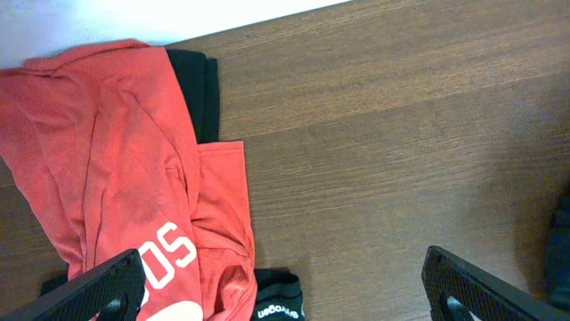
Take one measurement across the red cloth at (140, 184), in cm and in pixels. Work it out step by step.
Actual size ≈ 29.0 cm
Edge pixels: (26, 197), (245, 173)
Size in pixels = √((245 - 26)² + (197 - 173)²) = 220 px
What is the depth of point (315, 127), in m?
0.356
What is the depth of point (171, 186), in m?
0.335
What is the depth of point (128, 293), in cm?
8.6
